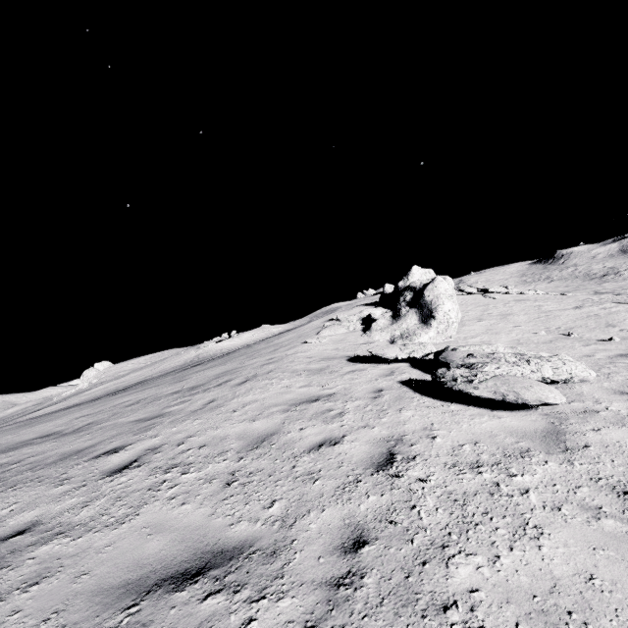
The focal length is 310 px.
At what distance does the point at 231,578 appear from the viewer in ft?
8.23

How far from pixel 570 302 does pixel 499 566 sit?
19.4 meters

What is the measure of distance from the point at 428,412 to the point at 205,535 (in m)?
3.70

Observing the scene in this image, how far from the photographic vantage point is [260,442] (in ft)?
16.7

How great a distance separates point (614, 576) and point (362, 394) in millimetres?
4541

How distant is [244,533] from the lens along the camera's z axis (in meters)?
3.06

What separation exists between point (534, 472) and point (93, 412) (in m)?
12.1

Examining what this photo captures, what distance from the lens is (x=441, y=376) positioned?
6.00 m

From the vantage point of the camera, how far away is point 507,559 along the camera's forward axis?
2.32 m

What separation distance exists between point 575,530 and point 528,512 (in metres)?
0.33

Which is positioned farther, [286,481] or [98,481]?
[98,481]

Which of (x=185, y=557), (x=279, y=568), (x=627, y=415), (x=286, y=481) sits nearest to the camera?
(x=279, y=568)

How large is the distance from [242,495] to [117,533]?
1.35 m

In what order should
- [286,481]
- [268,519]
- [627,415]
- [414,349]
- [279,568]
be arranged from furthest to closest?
1. [414,349]
2. [627,415]
3. [286,481]
4. [268,519]
5. [279,568]

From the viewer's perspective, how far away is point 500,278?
2931 inches

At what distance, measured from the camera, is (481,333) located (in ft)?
41.8

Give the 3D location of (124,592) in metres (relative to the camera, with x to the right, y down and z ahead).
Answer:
(-1.54, 2.25, 2.54)

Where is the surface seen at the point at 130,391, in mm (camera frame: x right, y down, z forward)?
(-9009, 3772, 15375)

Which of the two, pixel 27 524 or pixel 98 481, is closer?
pixel 27 524

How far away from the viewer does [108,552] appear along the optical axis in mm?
3094

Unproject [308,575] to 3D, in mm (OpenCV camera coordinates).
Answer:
(-41, 2009, 2412)

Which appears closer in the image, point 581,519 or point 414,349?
point 581,519

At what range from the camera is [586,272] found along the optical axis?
179ft
